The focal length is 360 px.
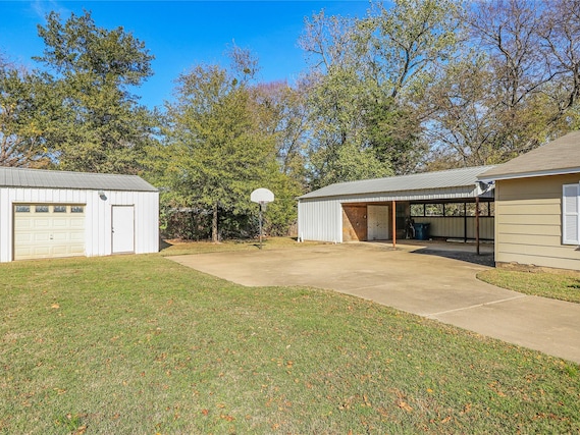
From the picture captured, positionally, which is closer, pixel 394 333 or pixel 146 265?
pixel 394 333

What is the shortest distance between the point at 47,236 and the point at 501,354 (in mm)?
12891

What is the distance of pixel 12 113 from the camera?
17724mm

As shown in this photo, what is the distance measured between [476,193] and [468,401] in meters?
9.84

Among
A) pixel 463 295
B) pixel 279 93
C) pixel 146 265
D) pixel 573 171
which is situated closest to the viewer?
pixel 463 295

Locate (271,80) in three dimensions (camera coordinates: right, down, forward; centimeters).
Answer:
(-147, -1073, 2798)

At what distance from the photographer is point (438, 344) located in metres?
3.77

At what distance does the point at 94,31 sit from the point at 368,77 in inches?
694

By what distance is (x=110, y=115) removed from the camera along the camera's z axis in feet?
66.2

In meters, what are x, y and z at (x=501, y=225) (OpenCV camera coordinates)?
(5.34, 0.21, 9.29)

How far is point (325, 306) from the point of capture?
532 centimetres

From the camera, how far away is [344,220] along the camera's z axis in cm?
1701

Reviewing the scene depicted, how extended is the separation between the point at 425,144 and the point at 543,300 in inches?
762

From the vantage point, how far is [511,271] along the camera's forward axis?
28.4 ft

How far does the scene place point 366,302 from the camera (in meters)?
5.65

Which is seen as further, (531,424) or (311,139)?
(311,139)

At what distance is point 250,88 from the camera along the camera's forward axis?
86.6 feet

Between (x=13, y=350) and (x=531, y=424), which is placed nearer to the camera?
(x=531, y=424)

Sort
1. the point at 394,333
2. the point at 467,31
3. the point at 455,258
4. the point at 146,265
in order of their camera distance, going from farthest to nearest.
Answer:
1. the point at 467,31
2. the point at 455,258
3. the point at 146,265
4. the point at 394,333

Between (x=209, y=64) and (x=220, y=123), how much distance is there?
10.5 m

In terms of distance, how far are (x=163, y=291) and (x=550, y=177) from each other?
853cm

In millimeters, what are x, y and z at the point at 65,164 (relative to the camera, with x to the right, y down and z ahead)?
(-11986, -2834, 18555)

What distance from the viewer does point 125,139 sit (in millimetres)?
20669
